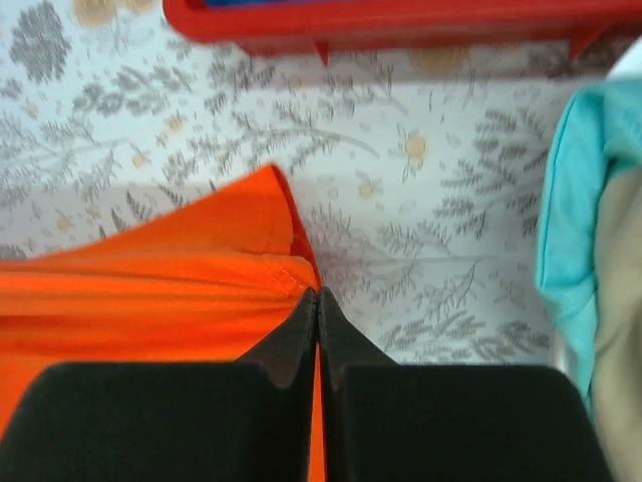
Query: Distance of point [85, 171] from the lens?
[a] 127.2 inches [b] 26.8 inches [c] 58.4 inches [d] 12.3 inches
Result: d
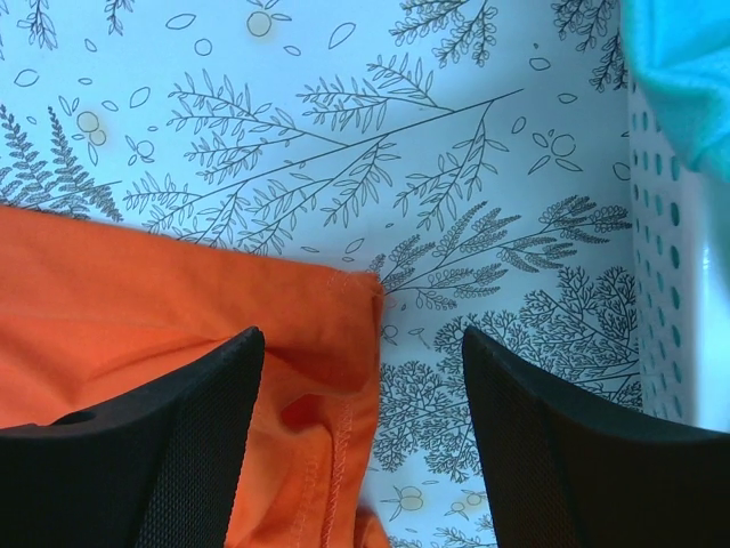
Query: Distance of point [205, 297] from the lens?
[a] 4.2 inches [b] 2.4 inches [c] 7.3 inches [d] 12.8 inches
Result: c
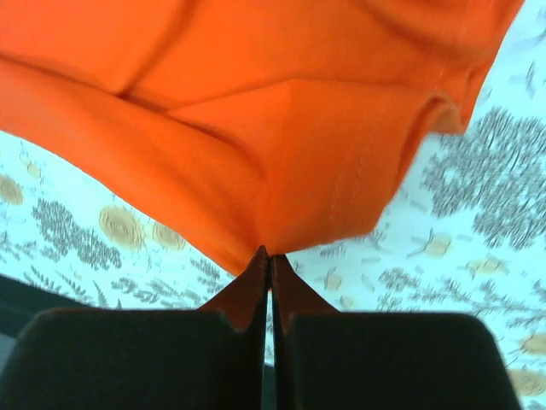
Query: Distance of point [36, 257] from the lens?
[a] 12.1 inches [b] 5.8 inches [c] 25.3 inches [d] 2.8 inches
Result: a
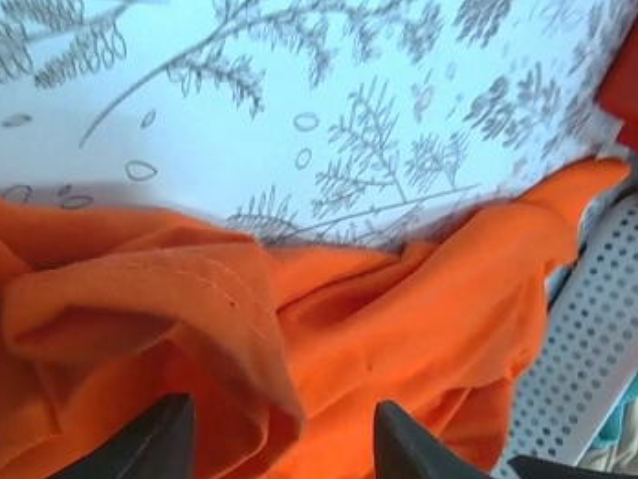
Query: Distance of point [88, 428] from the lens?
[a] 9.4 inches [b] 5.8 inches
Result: b
